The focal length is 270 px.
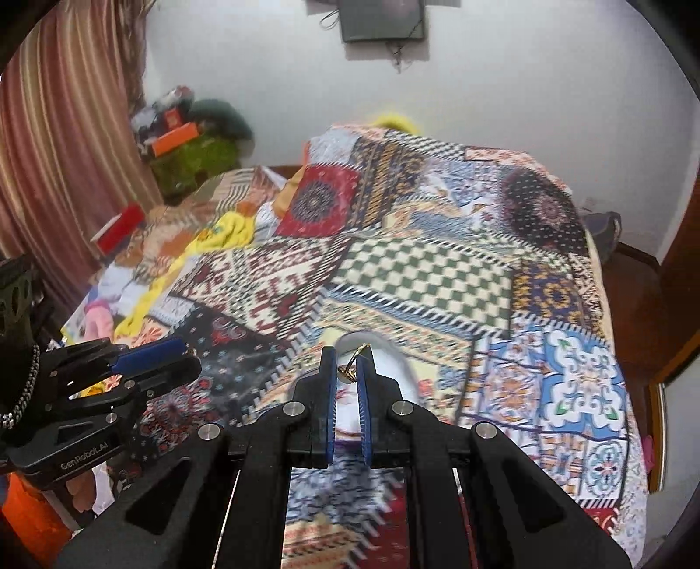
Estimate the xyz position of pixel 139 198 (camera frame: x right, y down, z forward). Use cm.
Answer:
(-135.1, -60.9, 136.6)

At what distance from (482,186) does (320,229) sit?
1.369 feet

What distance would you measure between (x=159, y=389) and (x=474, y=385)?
242 millimetres

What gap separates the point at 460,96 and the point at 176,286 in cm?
138.5

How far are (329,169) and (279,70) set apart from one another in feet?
3.64

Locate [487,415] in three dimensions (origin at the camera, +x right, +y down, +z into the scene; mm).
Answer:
(125, 108, 189)

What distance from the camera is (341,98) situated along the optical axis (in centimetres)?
117.8

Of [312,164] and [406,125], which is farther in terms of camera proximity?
[406,125]

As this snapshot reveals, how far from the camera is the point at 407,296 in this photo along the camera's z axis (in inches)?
11.38

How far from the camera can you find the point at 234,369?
0.803 ft

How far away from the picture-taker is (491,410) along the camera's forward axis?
0.19 m

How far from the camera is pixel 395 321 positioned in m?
0.27

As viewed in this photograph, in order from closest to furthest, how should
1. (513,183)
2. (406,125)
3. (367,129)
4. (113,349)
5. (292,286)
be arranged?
(113,349)
(292,286)
(513,183)
(367,129)
(406,125)

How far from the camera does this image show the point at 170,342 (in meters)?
0.16

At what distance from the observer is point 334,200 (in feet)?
1.94

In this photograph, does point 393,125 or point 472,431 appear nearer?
point 472,431

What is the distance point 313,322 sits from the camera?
0.935 ft
